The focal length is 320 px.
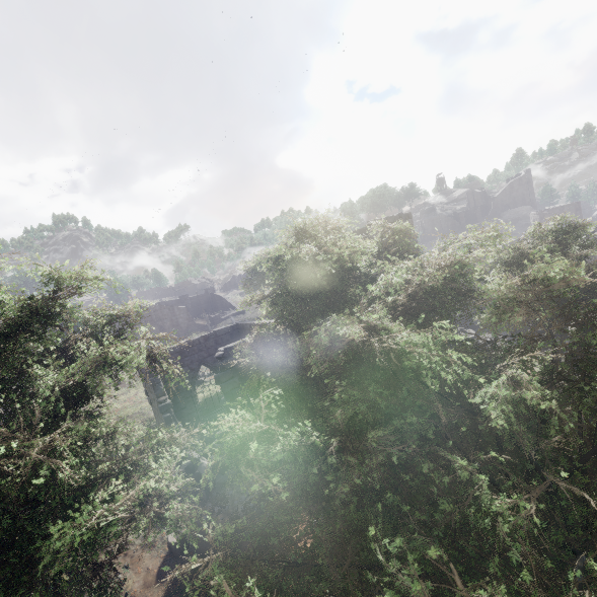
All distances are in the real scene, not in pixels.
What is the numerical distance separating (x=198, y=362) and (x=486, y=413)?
51.4ft

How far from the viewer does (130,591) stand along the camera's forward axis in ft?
27.6

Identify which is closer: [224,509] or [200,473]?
[224,509]

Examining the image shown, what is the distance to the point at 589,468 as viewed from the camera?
3.83 m

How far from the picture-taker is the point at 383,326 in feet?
13.9

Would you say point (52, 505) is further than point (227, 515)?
No

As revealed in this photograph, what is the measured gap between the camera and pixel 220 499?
35.6 feet

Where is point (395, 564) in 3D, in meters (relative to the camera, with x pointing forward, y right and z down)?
(2.22, 0.68, 1.86)

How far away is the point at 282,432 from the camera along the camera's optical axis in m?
3.40

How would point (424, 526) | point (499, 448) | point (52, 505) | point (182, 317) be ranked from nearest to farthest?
point (424, 526), point (52, 505), point (499, 448), point (182, 317)

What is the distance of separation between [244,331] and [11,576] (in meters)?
14.3

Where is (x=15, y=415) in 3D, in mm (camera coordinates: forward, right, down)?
(5978, -5388, 2235)

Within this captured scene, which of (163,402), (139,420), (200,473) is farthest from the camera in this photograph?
(139,420)

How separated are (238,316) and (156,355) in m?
45.3

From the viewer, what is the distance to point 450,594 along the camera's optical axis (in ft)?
8.66

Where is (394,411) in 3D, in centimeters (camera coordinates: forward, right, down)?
(355, 105, 125)

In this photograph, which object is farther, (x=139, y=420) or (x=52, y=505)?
(x=139, y=420)

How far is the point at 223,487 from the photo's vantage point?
37.5 ft

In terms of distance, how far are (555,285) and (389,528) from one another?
12.0 ft

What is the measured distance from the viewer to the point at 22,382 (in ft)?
20.9

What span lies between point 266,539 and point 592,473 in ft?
12.8

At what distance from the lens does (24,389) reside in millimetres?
6199

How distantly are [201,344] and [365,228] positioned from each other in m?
13.9
